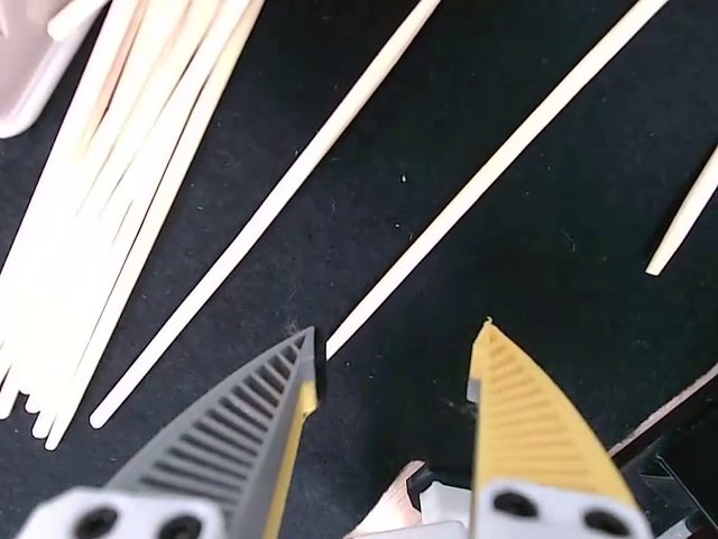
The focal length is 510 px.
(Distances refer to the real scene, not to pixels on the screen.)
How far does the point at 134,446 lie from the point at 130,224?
9.3 cm

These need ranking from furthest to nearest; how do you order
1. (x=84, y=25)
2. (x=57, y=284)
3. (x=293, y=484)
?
(x=293, y=484) > (x=57, y=284) > (x=84, y=25)

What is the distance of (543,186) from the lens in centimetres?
16.5

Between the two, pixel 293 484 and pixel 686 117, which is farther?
pixel 293 484

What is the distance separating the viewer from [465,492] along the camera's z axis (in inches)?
7.74

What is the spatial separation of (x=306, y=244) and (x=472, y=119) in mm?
67

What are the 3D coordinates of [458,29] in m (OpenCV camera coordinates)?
(0.033, -0.069, 0.152)

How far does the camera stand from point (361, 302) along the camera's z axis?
7.09 inches

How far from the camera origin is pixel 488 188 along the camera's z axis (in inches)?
6.53

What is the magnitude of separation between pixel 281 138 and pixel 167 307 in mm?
74

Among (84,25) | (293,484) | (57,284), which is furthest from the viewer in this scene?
(293,484)

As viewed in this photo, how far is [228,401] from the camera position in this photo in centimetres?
9.9

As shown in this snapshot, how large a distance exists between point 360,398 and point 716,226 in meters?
0.133

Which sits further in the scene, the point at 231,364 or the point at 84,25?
the point at 231,364

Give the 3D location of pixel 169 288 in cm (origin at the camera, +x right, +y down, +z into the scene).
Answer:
(-6.3, 0.9, 18.2)

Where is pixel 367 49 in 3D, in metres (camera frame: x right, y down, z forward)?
(0.006, -0.064, 0.155)

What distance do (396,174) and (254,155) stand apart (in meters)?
0.047

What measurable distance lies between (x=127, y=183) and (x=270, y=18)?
7.0cm

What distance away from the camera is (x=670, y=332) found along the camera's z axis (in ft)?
0.581

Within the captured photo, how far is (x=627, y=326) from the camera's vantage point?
0.582ft

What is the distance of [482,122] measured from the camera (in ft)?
0.525

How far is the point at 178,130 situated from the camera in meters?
0.162
